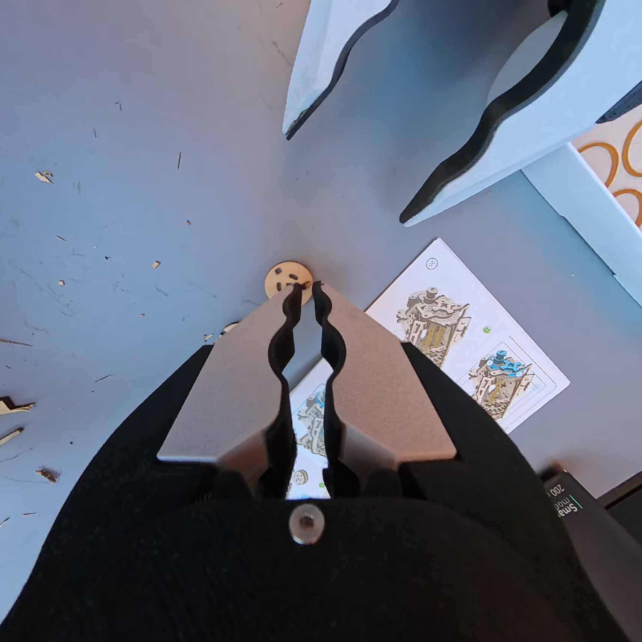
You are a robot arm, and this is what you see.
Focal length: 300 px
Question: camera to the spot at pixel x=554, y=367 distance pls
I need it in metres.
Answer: 0.203 metres

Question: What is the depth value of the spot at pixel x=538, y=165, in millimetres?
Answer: 143 millimetres

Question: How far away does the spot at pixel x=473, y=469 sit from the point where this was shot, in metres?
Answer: 0.064 metres

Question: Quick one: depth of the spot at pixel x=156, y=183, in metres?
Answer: 0.139 metres

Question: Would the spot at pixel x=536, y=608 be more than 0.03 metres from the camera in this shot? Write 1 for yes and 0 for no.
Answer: 1

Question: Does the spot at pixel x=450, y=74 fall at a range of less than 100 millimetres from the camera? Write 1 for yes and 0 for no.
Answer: 0

